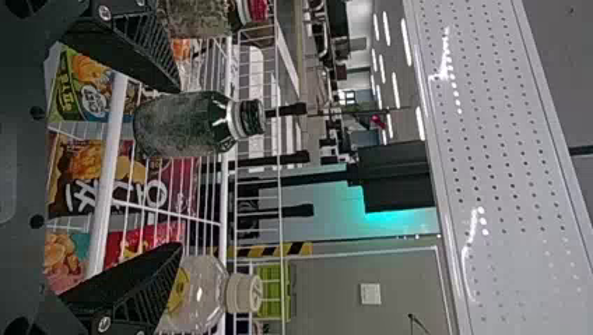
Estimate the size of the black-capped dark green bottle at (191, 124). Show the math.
Real size: about 13.5 cm
Edge pixels: (133, 124), (265, 124)
Size in the image = 265 - 133 = 132 px
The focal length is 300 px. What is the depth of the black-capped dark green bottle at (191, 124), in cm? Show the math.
Distance from the camera = focal length * real size / size in the image = 300 * 13.5 / 132 = 30.7 cm
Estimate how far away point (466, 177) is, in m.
0.45
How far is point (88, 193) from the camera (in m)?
0.48
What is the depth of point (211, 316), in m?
0.25
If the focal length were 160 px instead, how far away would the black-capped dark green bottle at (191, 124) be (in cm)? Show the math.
Distance from the camera = focal length * real size / size in the image = 160 * 13.5 / 132 = 16.4 cm
